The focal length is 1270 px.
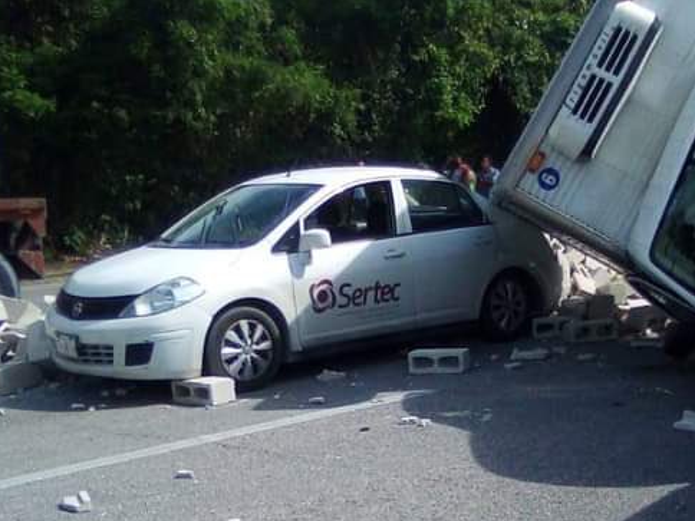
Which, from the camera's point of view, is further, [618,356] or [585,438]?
[618,356]

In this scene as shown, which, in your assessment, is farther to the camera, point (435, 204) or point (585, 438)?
point (435, 204)

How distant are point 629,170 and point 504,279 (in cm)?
231

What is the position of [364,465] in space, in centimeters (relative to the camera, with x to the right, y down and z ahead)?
(9, 118, 723)

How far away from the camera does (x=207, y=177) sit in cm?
2600

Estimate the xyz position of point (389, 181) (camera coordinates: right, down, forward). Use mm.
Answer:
(359, -657, 10660)

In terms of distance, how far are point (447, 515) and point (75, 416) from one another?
402cm

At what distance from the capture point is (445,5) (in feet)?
88.2

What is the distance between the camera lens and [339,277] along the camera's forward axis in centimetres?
1009

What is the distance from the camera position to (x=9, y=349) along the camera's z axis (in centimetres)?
1131

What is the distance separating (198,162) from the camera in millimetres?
25845

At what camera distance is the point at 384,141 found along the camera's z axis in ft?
91.9

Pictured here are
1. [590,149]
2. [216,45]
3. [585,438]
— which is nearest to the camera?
[585,438]

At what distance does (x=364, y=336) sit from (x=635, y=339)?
245 centimetres

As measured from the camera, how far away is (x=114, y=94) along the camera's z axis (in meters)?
24.7

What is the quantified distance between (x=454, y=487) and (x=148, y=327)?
3.42 meters

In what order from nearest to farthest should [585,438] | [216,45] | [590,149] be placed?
[585,438], [590,149], [216,45]

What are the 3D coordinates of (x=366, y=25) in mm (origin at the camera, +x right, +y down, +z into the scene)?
(432, -4956, 27204)

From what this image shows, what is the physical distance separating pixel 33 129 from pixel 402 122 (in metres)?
7.87

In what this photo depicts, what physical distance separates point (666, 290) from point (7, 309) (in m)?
6.43

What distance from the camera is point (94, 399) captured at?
32.5ft

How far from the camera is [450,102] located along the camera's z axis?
1075 inches

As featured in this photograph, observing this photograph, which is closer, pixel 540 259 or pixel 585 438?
pixel 585 438
